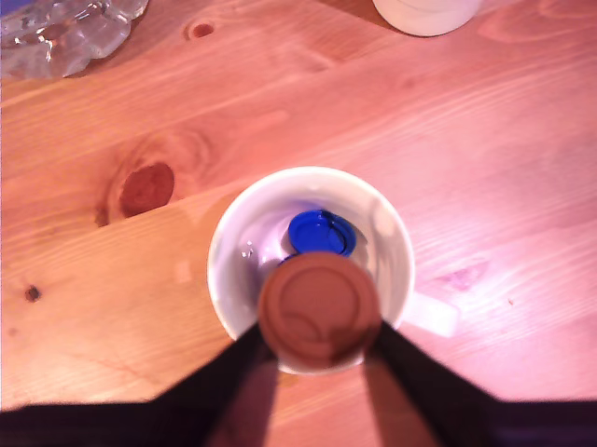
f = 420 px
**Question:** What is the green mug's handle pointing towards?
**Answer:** The mug is white; its handle points right.

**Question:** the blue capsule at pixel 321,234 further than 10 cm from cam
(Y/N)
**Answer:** Y.

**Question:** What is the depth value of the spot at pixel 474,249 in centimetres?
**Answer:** About 24.6 cm.

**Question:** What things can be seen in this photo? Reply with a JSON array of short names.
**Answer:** ["table", "white mug", "blue round object", "reddish-brown round object", "gripper", "clear glass dish", "white object at the top edge"]

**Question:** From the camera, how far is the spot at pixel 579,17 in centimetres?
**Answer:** About 25.5 cm.

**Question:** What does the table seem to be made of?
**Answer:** Wood

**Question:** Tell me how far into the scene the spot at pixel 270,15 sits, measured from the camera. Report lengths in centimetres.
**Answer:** About 26.8 cm.

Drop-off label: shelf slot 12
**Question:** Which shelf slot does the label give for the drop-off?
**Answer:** The label gives shelf slot 12.

